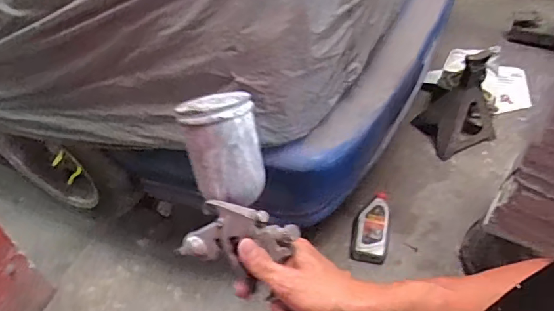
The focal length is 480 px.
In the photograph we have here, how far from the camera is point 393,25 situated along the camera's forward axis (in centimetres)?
113.5

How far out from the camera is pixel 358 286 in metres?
0.430

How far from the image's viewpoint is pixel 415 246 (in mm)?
1516

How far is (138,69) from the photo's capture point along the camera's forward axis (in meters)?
1.036

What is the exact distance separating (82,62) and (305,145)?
1.783 ft

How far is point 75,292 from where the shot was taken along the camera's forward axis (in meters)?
1.479

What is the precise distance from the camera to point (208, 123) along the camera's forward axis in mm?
471

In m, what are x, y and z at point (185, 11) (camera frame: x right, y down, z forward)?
(-0.168, -0.264, 0.872)

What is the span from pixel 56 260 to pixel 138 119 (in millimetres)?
699

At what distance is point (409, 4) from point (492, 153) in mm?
845

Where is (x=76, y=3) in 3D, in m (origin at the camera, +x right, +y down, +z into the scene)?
(-0.403, -0.305, 0.957)

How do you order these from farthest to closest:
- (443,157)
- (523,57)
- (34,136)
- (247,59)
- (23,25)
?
1. (523,57)
2. (443,157)
3. (34,136)
4. (23,25)
5. (247,59)

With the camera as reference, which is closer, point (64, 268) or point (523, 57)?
point (64, 268)

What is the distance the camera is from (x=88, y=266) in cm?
153.7

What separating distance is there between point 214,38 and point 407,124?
1.147 m

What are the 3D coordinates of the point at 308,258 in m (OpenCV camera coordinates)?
(0.029, 0.094, 0.436)

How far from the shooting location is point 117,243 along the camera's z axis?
1.641 metres

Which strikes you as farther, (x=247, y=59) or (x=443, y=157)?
(x=443, y=157)

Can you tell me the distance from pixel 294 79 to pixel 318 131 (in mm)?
175

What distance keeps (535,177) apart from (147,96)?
83.1 cm

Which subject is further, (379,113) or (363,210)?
(363,210)

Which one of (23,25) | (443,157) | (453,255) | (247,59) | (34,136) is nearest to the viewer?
(247,59)

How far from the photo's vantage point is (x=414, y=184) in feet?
5.484
